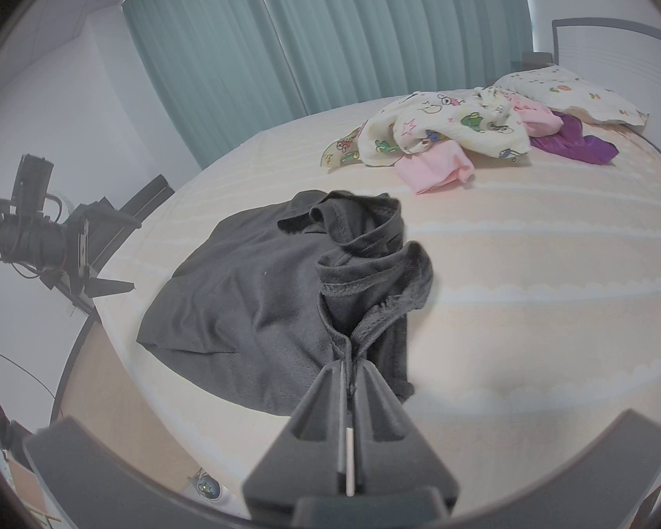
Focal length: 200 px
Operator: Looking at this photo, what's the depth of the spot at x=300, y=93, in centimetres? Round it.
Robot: About 127 cm.
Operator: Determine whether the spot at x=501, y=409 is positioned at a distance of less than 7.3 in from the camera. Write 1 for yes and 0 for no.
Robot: 1
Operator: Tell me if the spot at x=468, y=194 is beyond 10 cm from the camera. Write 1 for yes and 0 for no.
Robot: 1
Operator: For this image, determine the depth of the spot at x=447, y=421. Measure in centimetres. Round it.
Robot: About 9 cm.
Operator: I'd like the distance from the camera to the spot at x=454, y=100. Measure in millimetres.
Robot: About 231 mm.
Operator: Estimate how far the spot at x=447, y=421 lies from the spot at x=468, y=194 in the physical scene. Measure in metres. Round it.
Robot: About 0.23 m.
